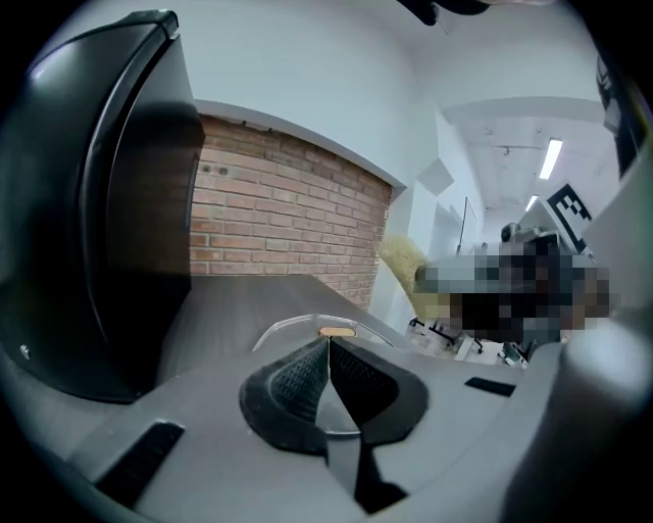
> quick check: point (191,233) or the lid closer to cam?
The lid.
